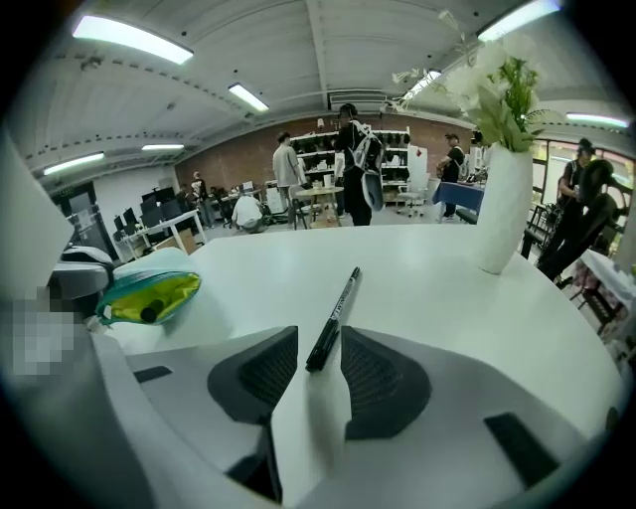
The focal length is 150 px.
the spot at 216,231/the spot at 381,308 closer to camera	the spot at 381,308
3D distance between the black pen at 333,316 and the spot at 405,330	7.1 centimetres
